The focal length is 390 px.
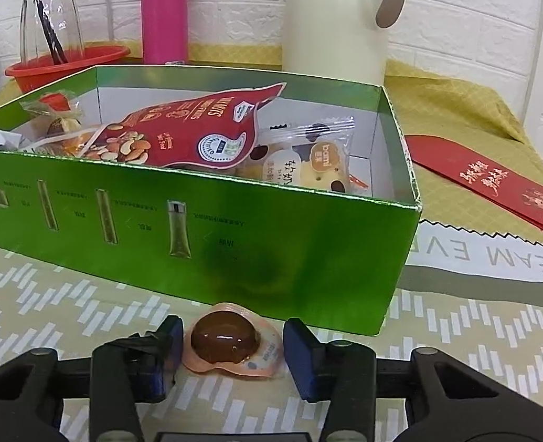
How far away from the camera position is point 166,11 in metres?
0.451

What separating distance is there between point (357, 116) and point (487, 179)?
0.472ft

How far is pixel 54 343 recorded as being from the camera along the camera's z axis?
0.153 m

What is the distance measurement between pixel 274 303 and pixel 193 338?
44 millimetres

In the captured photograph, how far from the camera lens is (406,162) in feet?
0.561

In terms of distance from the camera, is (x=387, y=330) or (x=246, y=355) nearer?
(x=246, y=355)

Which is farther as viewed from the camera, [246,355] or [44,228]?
[44,228]

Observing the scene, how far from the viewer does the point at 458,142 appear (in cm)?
43.0

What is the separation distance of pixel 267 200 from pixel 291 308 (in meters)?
0.056

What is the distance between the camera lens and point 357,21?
39.5 centimetres

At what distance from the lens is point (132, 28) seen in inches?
21.56

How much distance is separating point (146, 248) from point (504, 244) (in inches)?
9.33

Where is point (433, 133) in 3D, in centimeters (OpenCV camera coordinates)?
(19.8, -10.6, 44.1)

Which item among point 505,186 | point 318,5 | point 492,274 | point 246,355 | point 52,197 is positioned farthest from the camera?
point 318,5

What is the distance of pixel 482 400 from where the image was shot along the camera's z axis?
6.4 centimetres

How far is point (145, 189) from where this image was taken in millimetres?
154

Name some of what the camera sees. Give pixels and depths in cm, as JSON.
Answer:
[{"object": "small brown jelly cup", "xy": [227, 345], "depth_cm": 14.1}]

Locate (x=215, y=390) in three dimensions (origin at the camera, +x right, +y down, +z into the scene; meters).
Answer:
(-0.021, 0.067, 0.144)
